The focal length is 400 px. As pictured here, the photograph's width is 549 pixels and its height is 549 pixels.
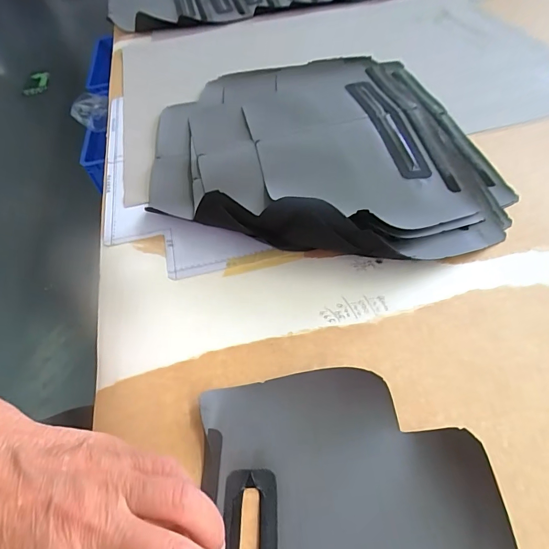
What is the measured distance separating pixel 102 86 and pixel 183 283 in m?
1.559

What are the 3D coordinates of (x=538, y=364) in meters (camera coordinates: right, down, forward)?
(0.173, 0.059, 0.261)

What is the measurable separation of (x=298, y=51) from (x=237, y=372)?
62.9 cm

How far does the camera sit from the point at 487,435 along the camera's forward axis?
23.8cm

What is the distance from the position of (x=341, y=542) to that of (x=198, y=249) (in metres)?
0.235

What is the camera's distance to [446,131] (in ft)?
1.324

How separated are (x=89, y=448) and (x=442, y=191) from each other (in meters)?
0.325

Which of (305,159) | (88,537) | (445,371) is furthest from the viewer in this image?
(305,159)

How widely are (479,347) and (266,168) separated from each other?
23.8 cm

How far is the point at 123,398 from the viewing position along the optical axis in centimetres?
26.6

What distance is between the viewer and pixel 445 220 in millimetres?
329

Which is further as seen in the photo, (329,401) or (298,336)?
(298,336)

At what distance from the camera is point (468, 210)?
0.337 m

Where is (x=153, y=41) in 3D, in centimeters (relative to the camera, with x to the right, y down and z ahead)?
(-18.4, -35.5, 60.4)

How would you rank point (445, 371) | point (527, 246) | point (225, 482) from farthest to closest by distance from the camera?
point (527, 246) > point (445, 371) > point (225, 482)

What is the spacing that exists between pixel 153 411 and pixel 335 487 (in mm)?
123

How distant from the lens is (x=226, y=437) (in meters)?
0.247

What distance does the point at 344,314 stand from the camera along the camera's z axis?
0.296 metres

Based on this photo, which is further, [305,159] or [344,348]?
[305,159]

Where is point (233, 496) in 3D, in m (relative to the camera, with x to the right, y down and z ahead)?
(-0.023, 0.127, 0.228)

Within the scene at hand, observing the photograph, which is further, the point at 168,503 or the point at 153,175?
the point at 153,175

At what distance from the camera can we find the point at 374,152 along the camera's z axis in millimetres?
373

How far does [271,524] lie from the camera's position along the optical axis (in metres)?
0.218
